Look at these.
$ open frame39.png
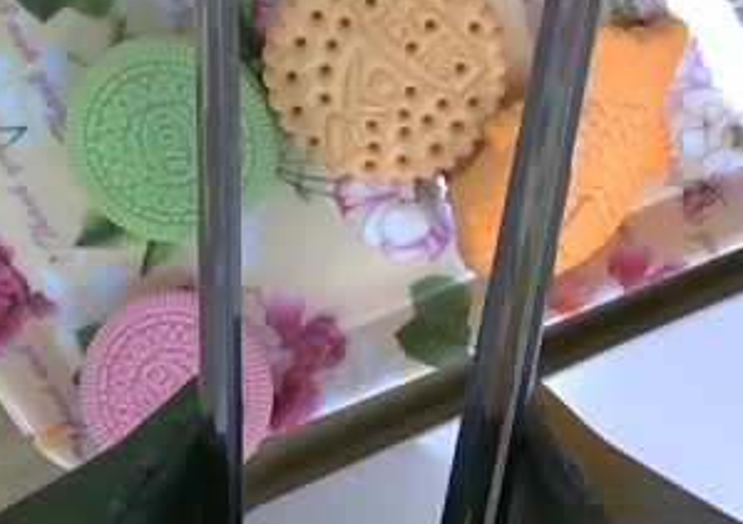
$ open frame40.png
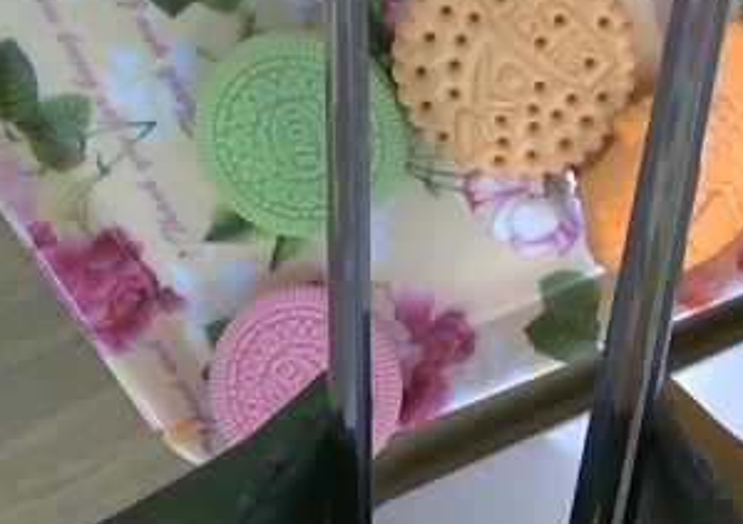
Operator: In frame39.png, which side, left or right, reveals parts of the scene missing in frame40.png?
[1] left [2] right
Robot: [2] right
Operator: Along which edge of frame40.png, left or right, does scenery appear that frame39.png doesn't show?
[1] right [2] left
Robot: [2] left
